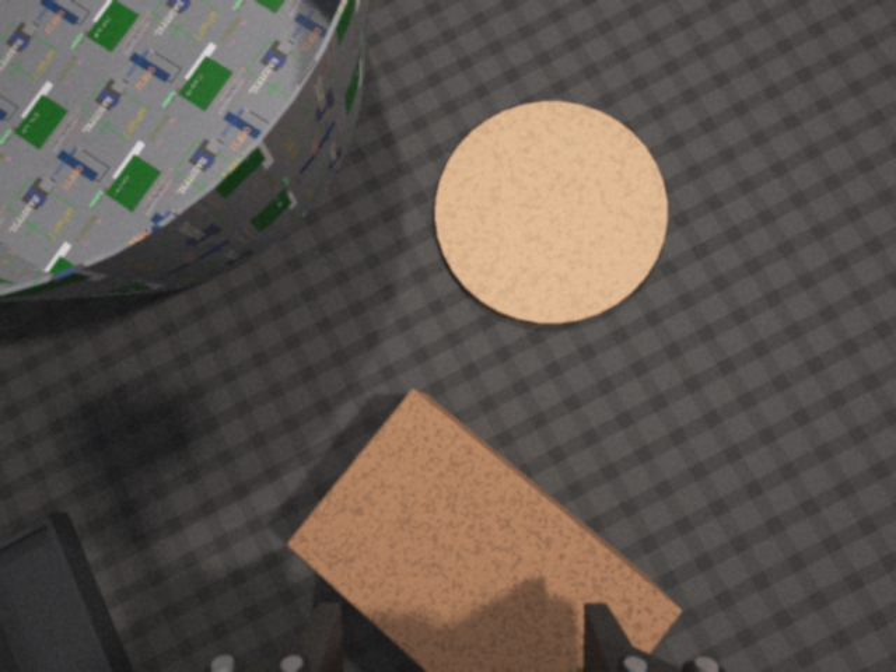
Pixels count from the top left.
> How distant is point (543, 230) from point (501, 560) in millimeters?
~126 mm.
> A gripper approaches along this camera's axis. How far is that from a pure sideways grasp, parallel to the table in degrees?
~81°.
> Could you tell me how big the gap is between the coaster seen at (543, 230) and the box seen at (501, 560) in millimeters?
~43 mm.
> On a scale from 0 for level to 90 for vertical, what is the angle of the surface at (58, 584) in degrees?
~0°.
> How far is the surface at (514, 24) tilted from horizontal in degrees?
~0°.
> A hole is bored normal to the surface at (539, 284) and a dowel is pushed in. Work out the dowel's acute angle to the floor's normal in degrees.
~0°.
